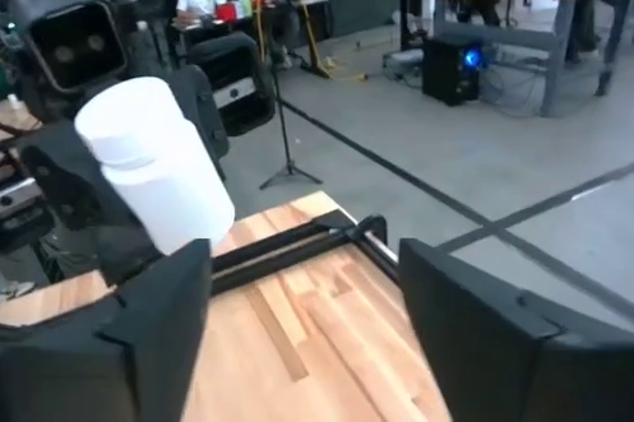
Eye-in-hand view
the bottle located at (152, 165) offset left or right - 54 mm left.
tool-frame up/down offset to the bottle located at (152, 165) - 12 mm up.
